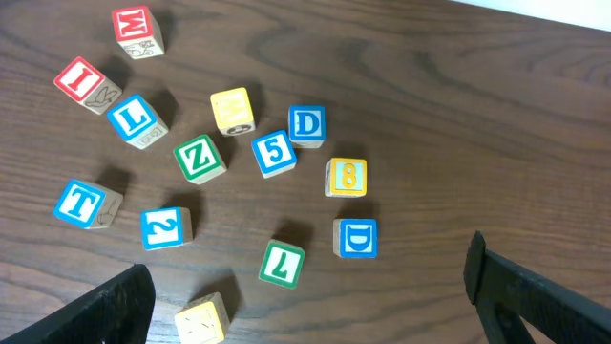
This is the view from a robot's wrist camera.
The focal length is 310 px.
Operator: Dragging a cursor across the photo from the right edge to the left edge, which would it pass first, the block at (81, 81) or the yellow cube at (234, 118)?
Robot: the yellow cube
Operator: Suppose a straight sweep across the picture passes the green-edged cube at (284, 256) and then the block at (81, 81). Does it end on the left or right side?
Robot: left
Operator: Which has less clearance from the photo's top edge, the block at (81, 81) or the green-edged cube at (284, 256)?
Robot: the block
